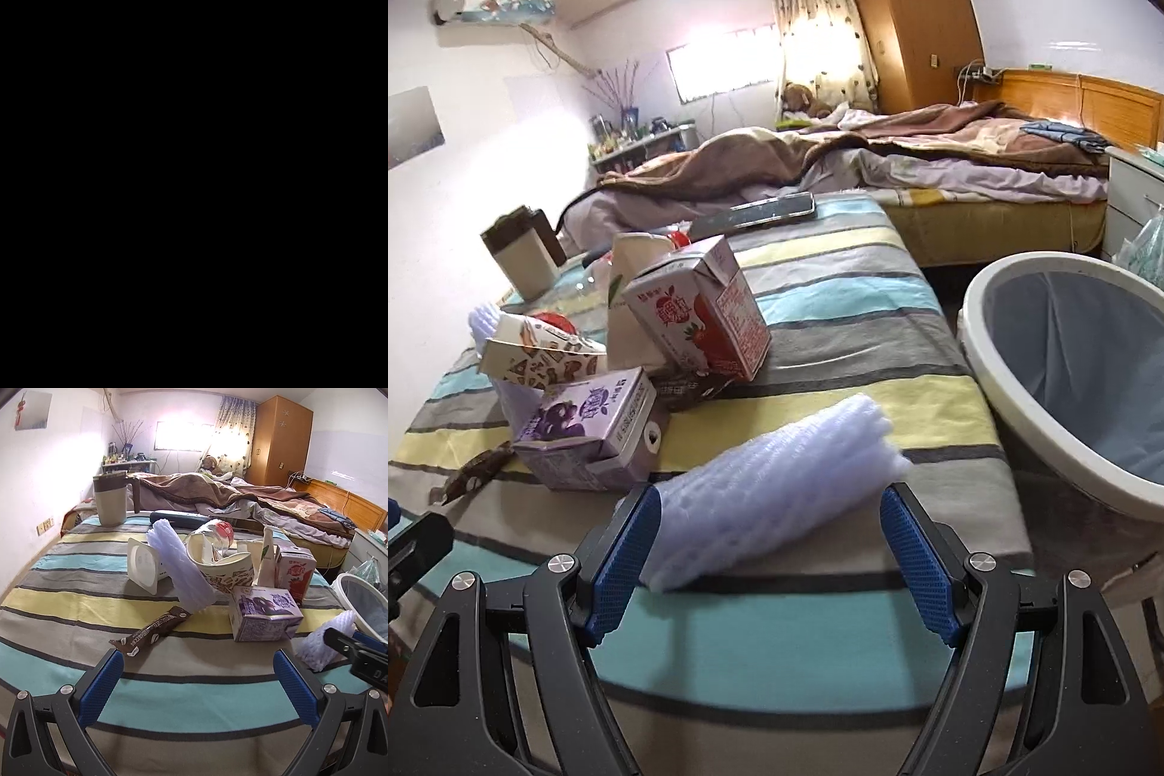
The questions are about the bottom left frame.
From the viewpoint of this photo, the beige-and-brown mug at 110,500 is 36.5 centimetres away.
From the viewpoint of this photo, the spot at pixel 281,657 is 9.2 centimetres away.
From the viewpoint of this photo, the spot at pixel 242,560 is 16.0 centimetres away.
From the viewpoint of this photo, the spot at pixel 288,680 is 7.9 centimetres away.
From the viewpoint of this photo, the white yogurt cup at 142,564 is 22.2 centimetres away.
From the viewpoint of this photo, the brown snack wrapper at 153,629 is 16.4 centimetres away.
